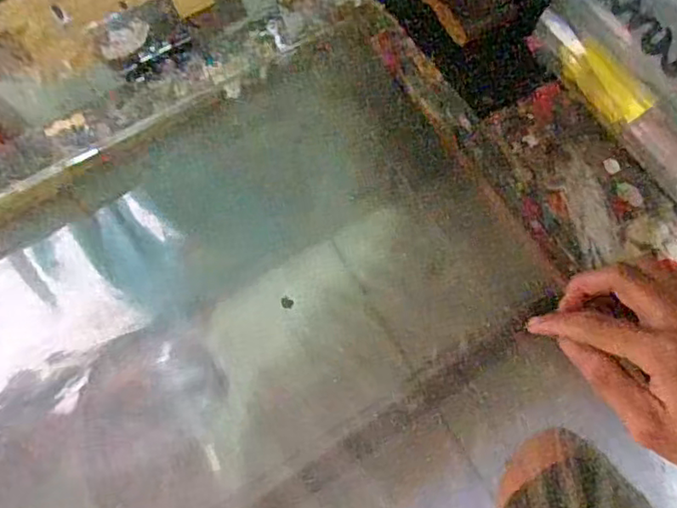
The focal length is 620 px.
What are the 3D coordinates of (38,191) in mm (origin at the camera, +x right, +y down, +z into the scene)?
(-213, -47, 486)

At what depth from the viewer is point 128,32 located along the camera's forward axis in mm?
470

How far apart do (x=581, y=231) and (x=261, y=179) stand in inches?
27.98

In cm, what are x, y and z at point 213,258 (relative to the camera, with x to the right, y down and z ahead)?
(-19.8, 0.5, 105.7)

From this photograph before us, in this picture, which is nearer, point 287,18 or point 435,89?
point 435,89

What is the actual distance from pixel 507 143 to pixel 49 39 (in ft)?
1.056

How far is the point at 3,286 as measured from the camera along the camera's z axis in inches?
17.86

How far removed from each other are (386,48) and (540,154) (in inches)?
5.95

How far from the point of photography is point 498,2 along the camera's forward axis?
1.486 feet

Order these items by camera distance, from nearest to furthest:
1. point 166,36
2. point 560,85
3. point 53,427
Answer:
point 560,85
point 166,36
point 53,427

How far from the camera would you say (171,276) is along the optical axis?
17.82 inches

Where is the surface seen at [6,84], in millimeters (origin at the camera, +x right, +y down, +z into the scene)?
(-283, -149, 584)

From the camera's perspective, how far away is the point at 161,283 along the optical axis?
1.475 ft

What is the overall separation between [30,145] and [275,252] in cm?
59.9

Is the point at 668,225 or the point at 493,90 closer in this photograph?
the point at 668,225

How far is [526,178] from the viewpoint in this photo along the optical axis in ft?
1.362

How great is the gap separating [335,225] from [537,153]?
67.0 centimetres

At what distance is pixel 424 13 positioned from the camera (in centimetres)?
46.7

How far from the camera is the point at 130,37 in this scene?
47.3 centimetres

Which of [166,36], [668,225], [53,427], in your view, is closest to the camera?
[668,225]

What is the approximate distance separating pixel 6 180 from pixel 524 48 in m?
0.391

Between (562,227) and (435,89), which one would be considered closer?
(562,227)

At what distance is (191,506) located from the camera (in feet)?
3.197
